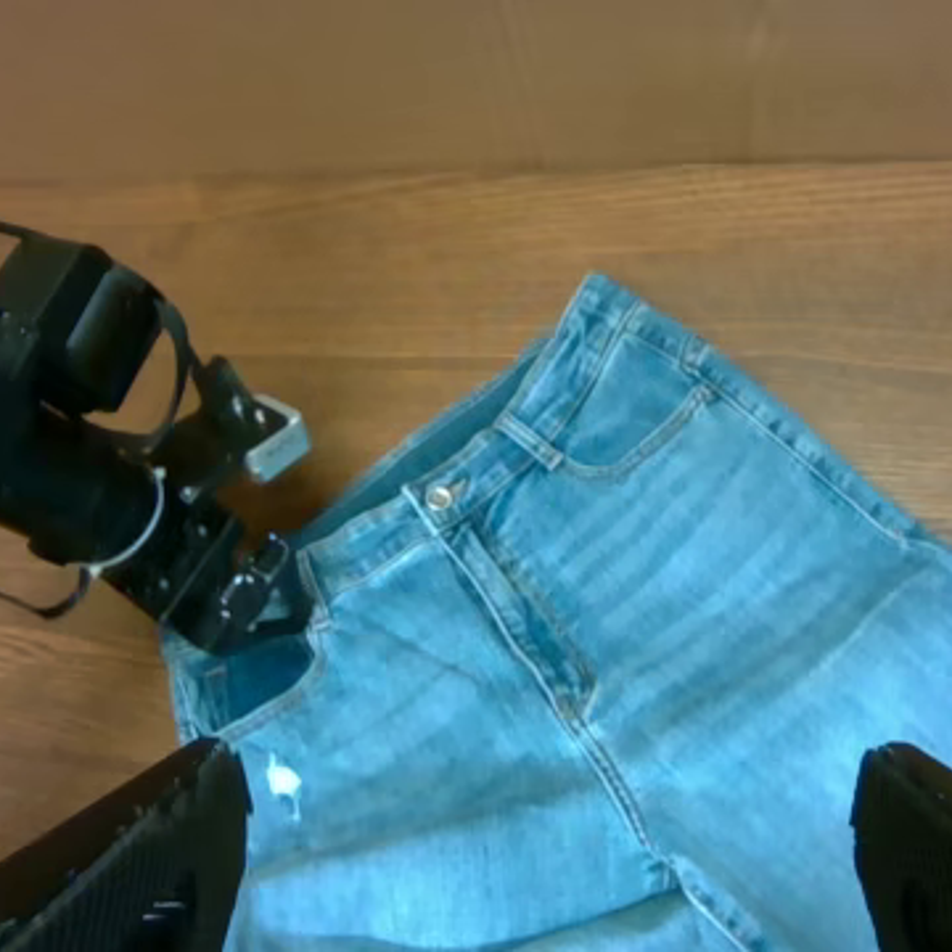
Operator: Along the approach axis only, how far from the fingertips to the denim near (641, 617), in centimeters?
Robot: Approx. 33.2 cm.
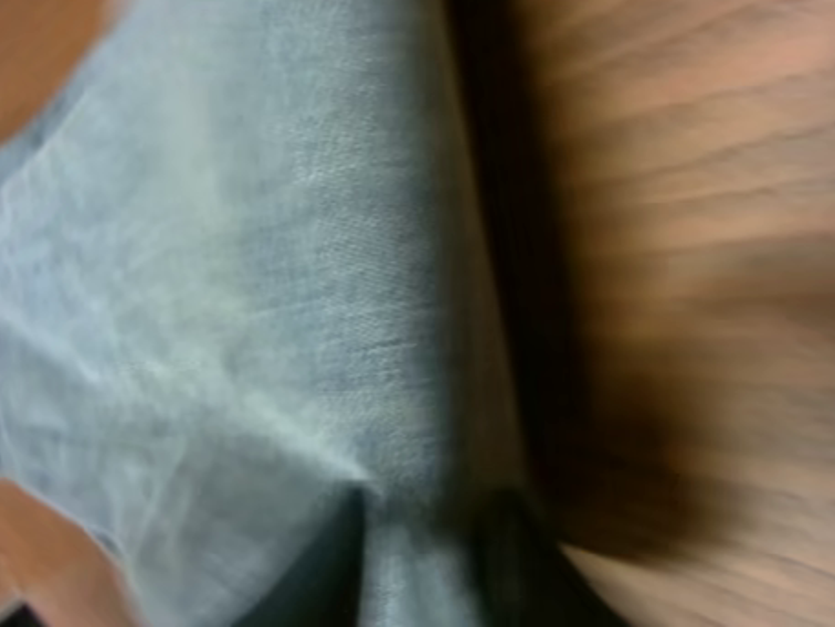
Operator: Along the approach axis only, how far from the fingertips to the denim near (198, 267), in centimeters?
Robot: Approx. 12.6 cm.
